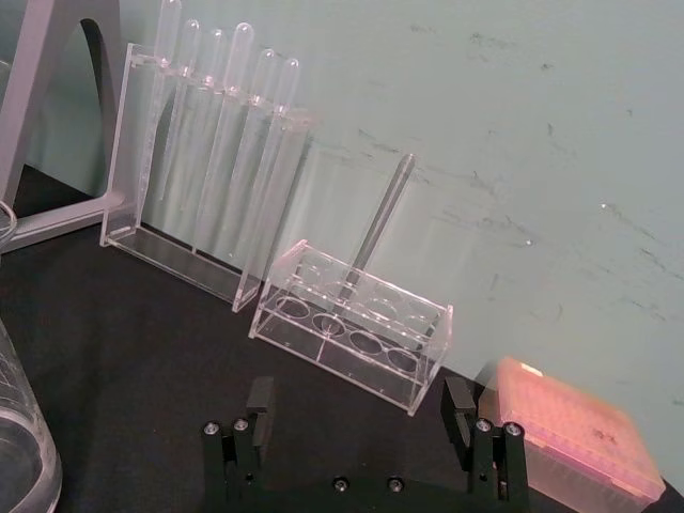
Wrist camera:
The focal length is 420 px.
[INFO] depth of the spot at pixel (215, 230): 44.5 centimetres.
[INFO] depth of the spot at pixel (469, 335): 40.7 centimetres.
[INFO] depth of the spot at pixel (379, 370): 37.2 centimetres.
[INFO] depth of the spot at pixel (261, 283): 43.8 centimetres.
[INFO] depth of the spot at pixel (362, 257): 41.2 centimetres.
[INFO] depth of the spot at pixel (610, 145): 32.3 centimetres.
